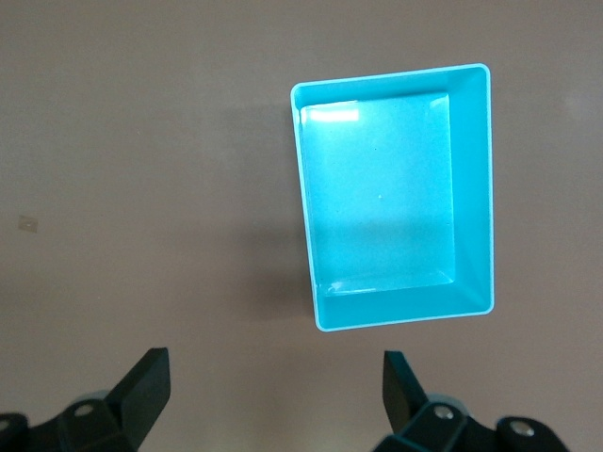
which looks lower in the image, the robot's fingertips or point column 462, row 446 Point column 462, row 446
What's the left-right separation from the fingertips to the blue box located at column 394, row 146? Right by 0.15 m
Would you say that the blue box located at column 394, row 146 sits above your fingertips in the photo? Yes
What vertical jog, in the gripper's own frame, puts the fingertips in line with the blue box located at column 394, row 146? Up by 0.14 m
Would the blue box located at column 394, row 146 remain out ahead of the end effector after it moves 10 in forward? Yes
